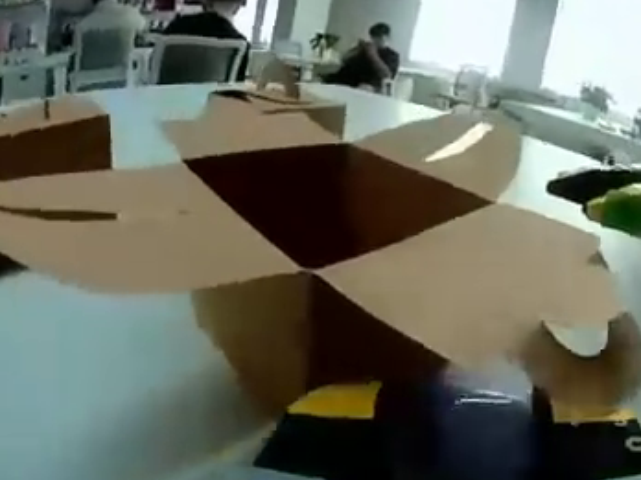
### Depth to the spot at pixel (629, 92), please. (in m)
about 2.817 m

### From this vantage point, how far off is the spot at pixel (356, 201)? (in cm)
about 20.2 cm

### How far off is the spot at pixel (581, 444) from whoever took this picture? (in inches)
about 2.5 in

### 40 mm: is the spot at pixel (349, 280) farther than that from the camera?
yes

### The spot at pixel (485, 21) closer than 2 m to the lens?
no

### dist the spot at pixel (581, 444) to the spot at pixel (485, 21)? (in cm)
about 504.7 cm

